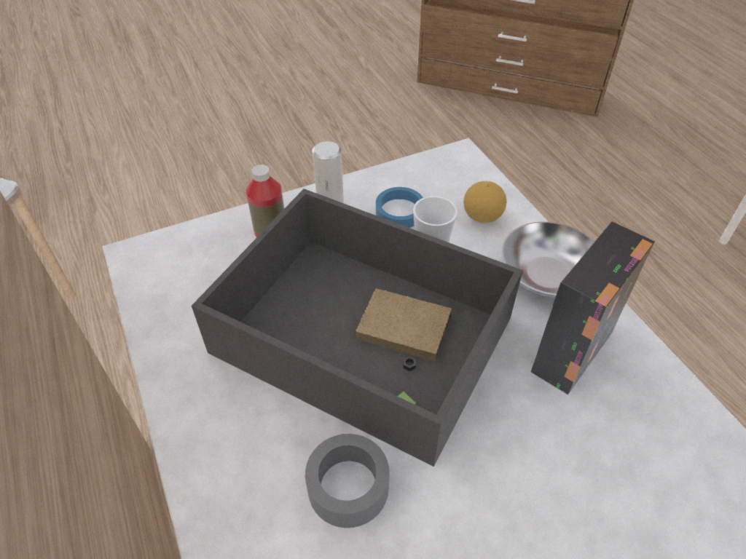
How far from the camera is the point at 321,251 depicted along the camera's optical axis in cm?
115.2

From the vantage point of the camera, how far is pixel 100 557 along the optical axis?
0.858 meters

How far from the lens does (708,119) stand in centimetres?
272.1

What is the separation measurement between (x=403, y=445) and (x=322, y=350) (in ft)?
0.701

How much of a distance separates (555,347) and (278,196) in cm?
53.6

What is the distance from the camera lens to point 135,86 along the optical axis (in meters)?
2.907

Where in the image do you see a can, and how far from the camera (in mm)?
[328, 170], 1146 mm

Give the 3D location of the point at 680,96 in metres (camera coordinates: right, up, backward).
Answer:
(1.391, 0.828, -2.838)

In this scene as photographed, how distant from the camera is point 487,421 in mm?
923

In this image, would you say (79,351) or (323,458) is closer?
(323,458)

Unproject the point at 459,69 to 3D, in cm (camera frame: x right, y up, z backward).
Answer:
(38.3, 93.3, -278.8)

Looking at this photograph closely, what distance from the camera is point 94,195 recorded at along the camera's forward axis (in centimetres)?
239.8

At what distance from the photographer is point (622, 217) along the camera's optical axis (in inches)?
90.89

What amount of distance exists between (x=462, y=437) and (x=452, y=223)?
1.171 feet

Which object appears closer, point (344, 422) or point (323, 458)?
point (323, 458)

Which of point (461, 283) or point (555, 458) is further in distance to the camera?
point (461, 283)

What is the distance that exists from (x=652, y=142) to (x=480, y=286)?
196.2 cm

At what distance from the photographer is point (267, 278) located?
106.9 cm
